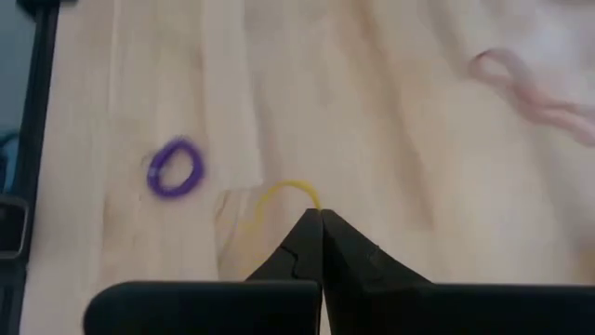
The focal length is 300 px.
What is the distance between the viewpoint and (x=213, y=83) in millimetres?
297

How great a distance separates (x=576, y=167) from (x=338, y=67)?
0.790 ft

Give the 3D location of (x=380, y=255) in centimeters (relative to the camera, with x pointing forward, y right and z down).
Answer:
(7.0, 2.0, 2.0)

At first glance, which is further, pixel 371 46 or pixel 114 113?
pixel 371 46

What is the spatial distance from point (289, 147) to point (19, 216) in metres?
0.228

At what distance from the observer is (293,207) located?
25.9 centimetres

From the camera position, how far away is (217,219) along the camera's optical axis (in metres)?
0.254

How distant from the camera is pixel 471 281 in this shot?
24.2 centimetres

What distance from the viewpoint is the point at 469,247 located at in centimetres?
25.0

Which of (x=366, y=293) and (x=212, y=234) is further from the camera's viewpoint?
(x=212, y=234)

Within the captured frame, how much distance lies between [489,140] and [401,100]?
0.090 meters

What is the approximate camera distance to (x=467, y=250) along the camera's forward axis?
249 mm

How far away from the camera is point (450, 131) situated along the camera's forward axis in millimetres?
285

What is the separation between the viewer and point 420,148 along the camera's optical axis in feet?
0.913

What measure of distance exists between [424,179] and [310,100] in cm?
12.9

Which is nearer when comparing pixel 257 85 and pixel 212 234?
pixel 212 234

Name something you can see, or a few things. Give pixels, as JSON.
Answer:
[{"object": "thin yellow rubber band", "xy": [300, 184]}]

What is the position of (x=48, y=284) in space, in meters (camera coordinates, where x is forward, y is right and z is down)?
(0.235, -0.194, 0.091)
